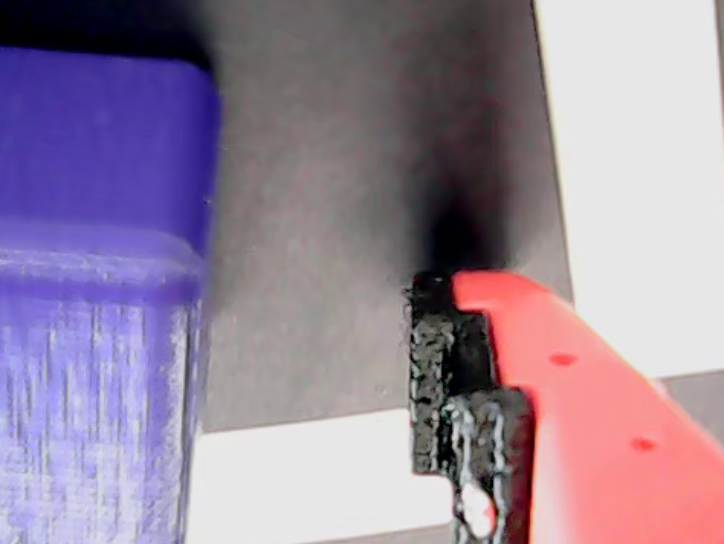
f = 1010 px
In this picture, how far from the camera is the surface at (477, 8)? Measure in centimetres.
About 12.4 centimetres.
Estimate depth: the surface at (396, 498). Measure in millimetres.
Estimated at 158 millimetres.
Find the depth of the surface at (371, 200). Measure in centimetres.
Roughly 13.5 centimetres.
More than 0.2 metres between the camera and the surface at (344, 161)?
no
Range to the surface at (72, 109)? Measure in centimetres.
I'd estimate 11.3 centimetres.
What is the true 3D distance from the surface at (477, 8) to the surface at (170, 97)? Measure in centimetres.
They're about 3.9 centimetres apart.
